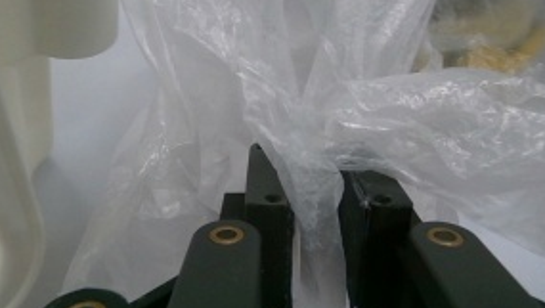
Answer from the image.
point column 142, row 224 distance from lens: 10.3 cm
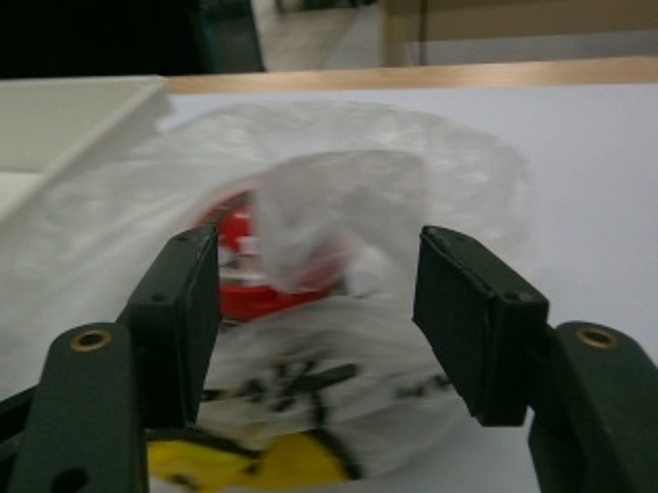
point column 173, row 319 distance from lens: 7.1 cm
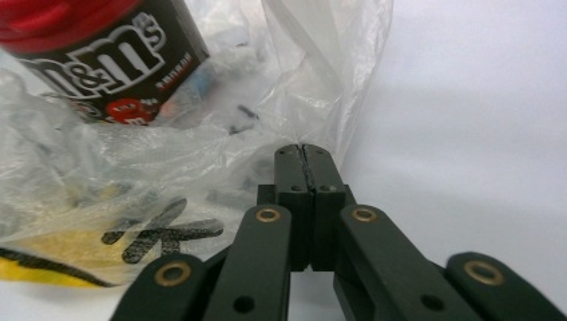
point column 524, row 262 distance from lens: 10.2 cm
